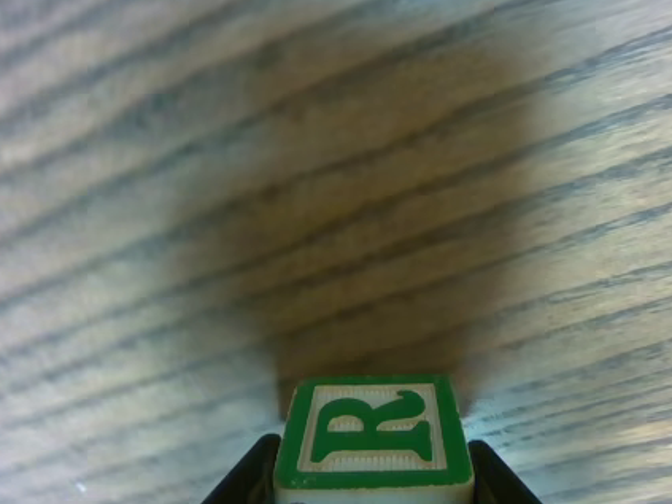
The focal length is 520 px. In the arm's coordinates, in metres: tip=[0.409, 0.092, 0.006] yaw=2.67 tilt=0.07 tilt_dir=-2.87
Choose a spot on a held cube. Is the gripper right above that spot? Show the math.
Held cube: pixel (367, 445)
Going straight down, the gripper lands at: (386, 465)
Error right in the image ~ -0.002 m
Error up in the image ~ 0.013 m
Image right, in the arm's axes = (cos(yaw), sin(yaw)) = (cos(2.67), sin(2.67)) = (-0.891, 0.454)
Image up, in the arm's axes = (-sin(yaw), cos(yaw)) = (-0.454, -0.891)
Move = error right * image right + error up * image up = -0.002 * (-0.891, 0.454) + 0.013 * (-0.454, -0.891) = (-0.004, -0.012) m
Target = tip + move = (0.409, 0.092) + (-0.004, -0.012) = (0.405, 0.080) m
Length of the move = sqrt((-0.004)**2 + (-0.012)**2) = 0.013 m
Lined up (within 0.02 m)? 0.013 < 0.02, so yes
